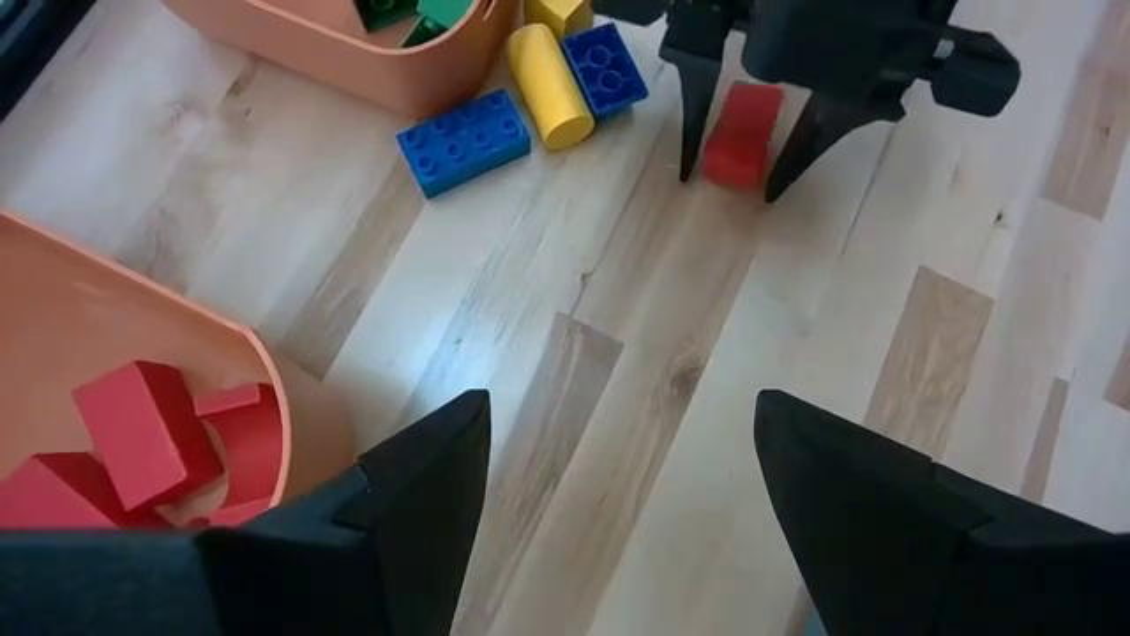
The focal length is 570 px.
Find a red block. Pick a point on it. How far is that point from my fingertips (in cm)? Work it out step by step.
Where the fingertips would meet: at (623, 423), depth ≈ 11.0 cm
Red block: at (135, 403), depth ≈ 25.4 cm
Ahead = object depth - fingertip depth = 25.4 - 11.0 = 14.4 cm
Right of the fingertips ≈ -20.6 cm
Down from the fingertips ≈ 1.7 cm
Distance = √(ahead² + right² + down²) = √(14.4² + (-20.6)² + 1.7²) = 25.2 cm
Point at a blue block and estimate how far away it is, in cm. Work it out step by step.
Position in the image: (468, 140)
Edge pixels: (411, 167), (520, 117)
Span in the image = √((520 - 411)² + (167 - 117)²) = 120 px
True span ≈ 6.2 cm
Depth = focal length × true span / span in the image = 570 × 6.2 / 120 = 29.4 cm
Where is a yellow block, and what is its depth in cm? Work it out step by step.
Position in the image: (539, 68)
Edge pixels: (525, 96), (571, 74)
Span in the image = √((571 - 525)² + (96 - 74)²) = 51 px
True span ≈ 2.7 cm
Depth = focal length × true span / span in the image = 570 × 2.7 / 51 = 30.2 cm
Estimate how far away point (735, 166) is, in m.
0.296
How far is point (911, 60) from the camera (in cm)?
19.4
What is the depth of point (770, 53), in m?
0.200
